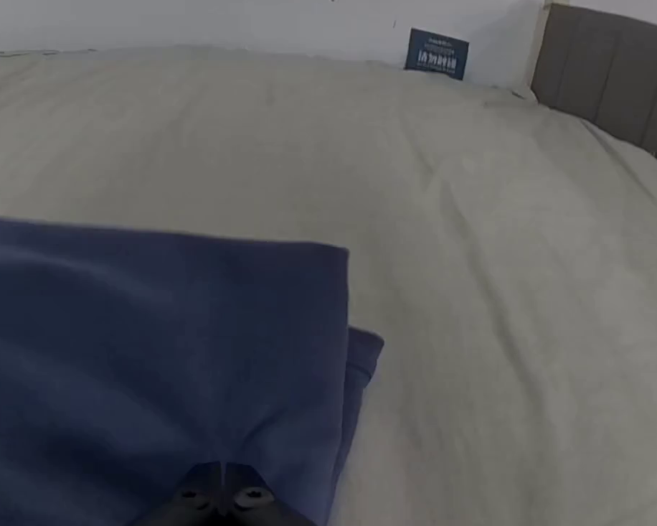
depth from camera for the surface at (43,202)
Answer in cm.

I'd say 21.9 centimeters.

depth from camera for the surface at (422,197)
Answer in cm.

I'd say 30.8 centimeters.

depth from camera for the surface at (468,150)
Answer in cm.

I'd say 42.5 centimeters.

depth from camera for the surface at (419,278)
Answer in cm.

I'd say 23.0 centimeters.

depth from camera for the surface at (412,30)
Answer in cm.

I'd say 101.0 centimeters.

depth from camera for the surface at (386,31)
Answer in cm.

I'd say 100.5 centimeters.

